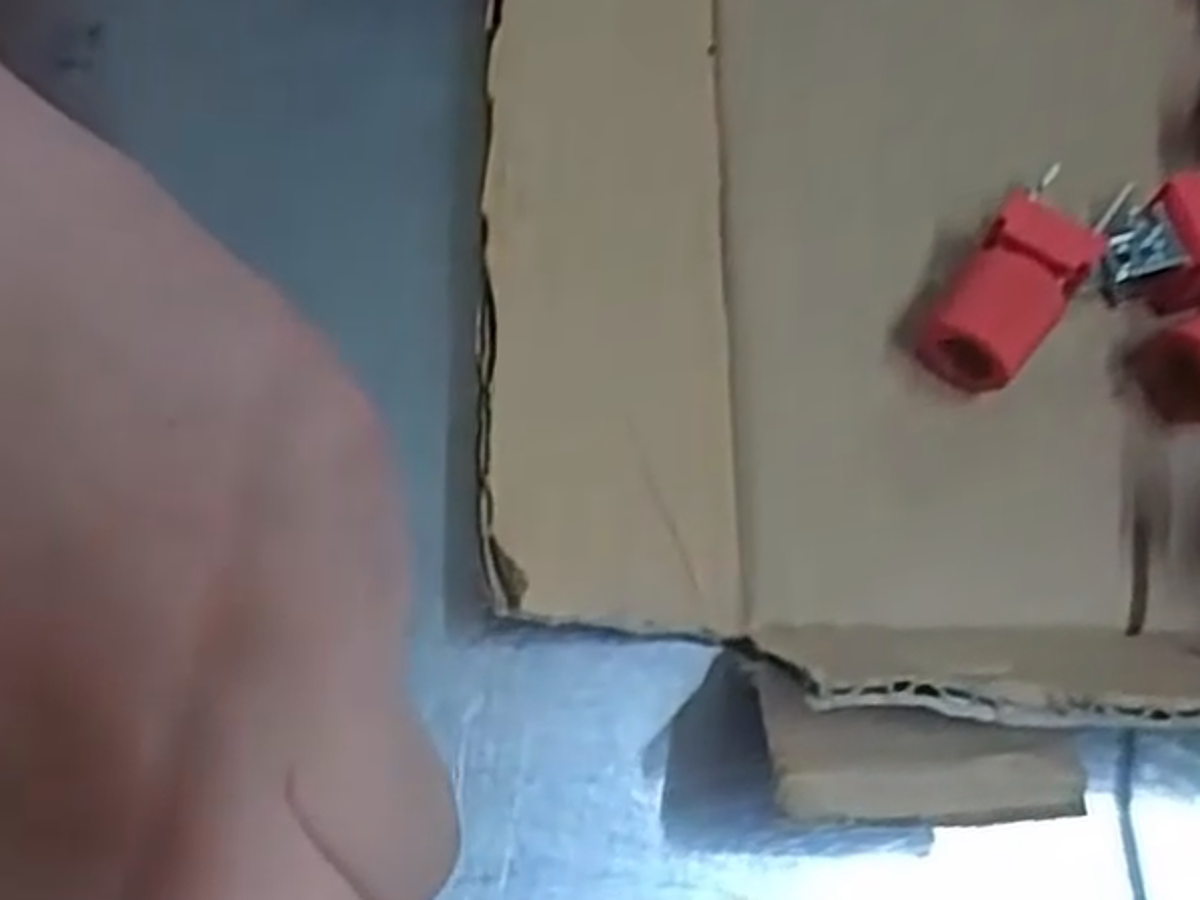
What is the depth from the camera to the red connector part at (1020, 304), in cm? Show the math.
Edge pixels: (1070, 213), (942, 382)
Real size parallel to the image plane: about 2.8 cm
Apparent size = sqrt((1070 - 942)^2 + (382 - 213)^2) = 212 px
Focal length: about 1340 px
Depth = focal length * real size / apparent size = 1340 * 2.8 / 212 = 17.7 cm
